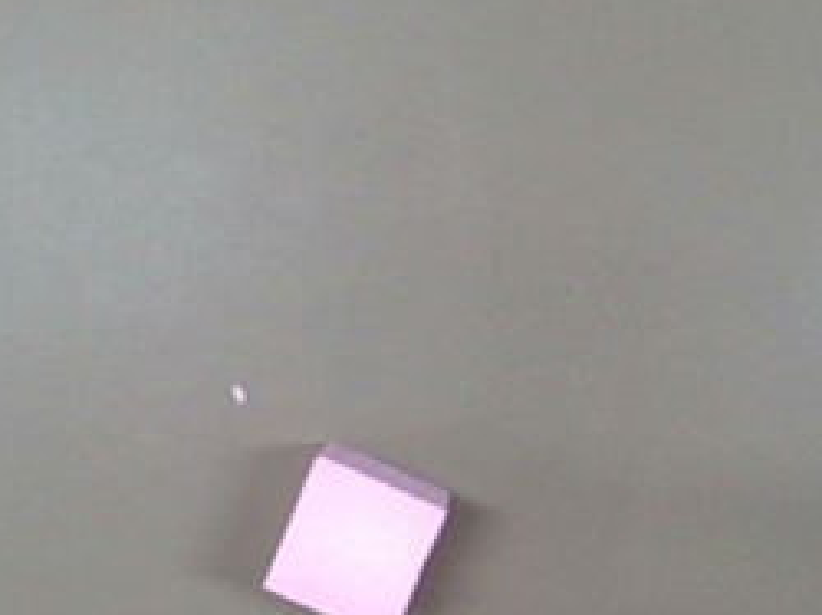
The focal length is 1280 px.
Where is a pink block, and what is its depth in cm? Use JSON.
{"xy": [366, 521], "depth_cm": 54.4}
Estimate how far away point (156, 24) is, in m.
0.59
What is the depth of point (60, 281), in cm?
59.9
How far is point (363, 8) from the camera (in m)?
0.59
